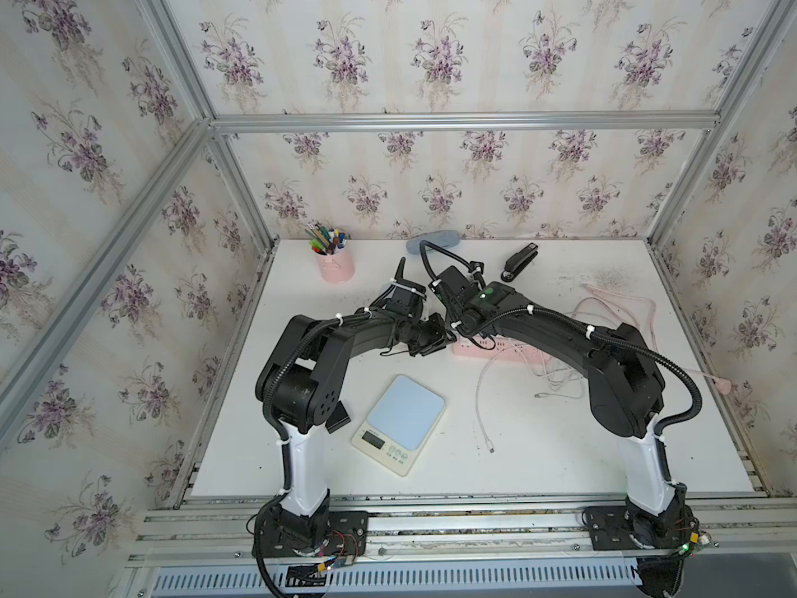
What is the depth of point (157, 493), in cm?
79.2
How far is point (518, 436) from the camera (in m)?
0.86
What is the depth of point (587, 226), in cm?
123.9
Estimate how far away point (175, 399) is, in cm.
84.7
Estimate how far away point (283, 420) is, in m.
0.55
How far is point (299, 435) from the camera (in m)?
0.54
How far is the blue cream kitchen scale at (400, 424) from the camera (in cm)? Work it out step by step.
Opposite edges: (372, 408), (428, 440)
Actual size ≈ 13.6 cm
Size in the image = √((428 − 372)² + (440 − 408)²) = 64 px
Focal length ≈ 410 px
Distance = focal length × actual size / size in the image = 410 × 13.6 / 64 = 87.1 cm
